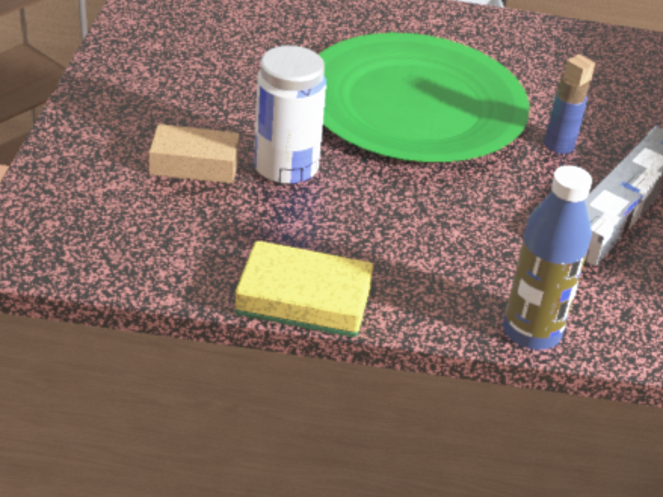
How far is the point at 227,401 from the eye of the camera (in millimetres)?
1936

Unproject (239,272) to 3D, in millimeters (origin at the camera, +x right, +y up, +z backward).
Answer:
(-83, -22, -1060)

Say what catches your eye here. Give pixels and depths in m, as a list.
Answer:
- cylinder (564, 126): 1.218 m
- plate (420, 97): 1.294 m

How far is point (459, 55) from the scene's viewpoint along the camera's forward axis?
1.353 m

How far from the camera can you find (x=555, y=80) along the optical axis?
1.353 m

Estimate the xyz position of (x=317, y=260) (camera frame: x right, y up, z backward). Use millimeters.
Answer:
(-12, -11, -1037)

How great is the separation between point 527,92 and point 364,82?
0.191 m

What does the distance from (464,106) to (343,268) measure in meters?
0.340

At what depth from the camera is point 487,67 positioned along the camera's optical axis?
1.337 metres

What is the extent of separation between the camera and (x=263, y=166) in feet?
3.784

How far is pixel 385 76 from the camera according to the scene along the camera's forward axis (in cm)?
132.1

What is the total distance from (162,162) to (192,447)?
2.686 feet

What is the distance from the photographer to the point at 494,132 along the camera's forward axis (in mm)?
1241

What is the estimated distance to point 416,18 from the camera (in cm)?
143.3
